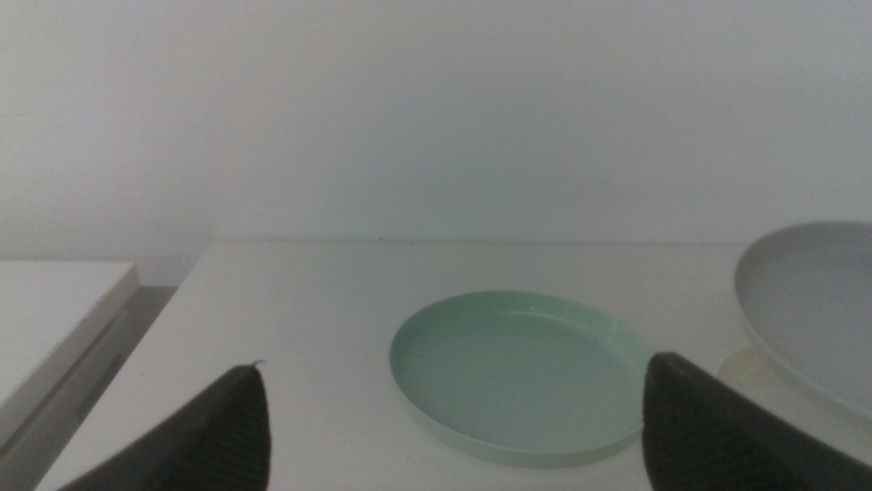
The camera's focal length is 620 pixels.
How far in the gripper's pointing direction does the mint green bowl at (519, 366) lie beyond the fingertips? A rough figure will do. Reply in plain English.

Looking down the gripper's axis, the fingertips are behind the mint green bowl at (519, 366) by 11 inches.

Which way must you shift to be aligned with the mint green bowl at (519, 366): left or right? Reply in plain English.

To bring the tool in line with the mint green bowl at (519, 366), nudge it right.

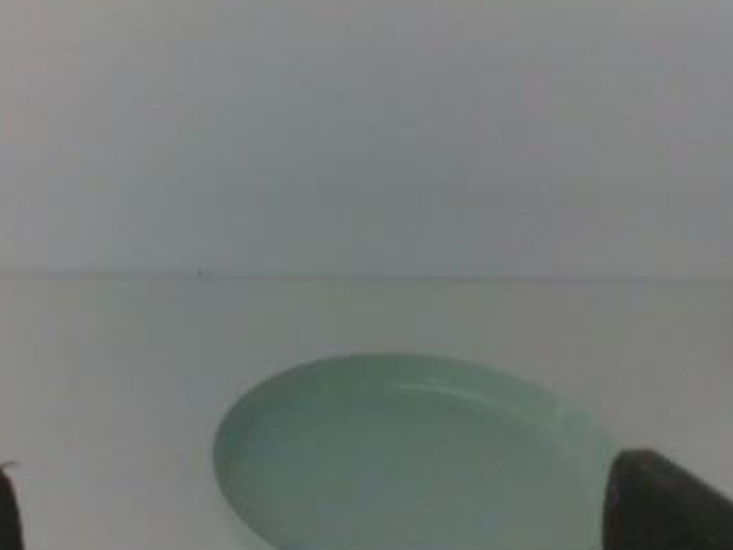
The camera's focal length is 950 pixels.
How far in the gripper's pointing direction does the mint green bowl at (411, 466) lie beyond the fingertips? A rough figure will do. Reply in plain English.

Looking down the gripper's axis, the fingertips are behind the mint green bowl at (411, 466) by 11 inches.

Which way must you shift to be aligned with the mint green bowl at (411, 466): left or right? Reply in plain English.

To bring the tool in line with the mint green bowl at (411, 466), nudge it right.

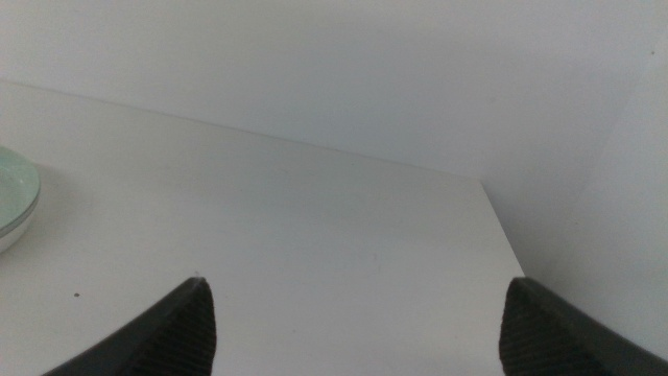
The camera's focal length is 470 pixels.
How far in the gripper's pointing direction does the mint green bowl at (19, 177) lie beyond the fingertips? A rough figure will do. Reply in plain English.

Looking down the gripper's axis, the fingertips are behind the mint green bowl at (19, 177) by 11 inches.

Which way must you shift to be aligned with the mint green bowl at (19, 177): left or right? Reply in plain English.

To bring the tool in line with the mint green bowl at (19, 177), nudge it left.

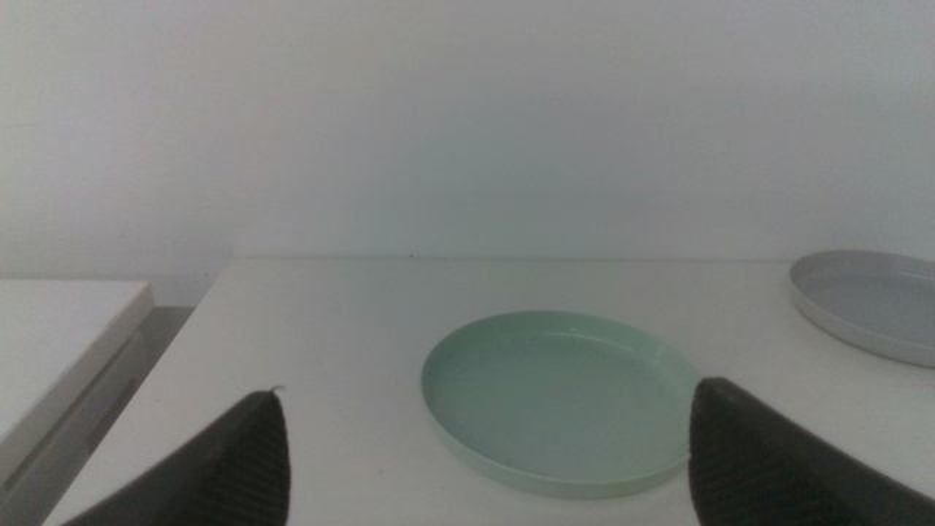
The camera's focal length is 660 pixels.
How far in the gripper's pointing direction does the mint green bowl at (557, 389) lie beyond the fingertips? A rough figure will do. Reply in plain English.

Looking down the gripper's axis, the fingertips are behind the mint green bowl at (557, 389) by 11 inches.

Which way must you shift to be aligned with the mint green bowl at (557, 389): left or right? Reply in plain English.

To bring the tool in line with the mint green bowl at (557, 389), nudge it right.

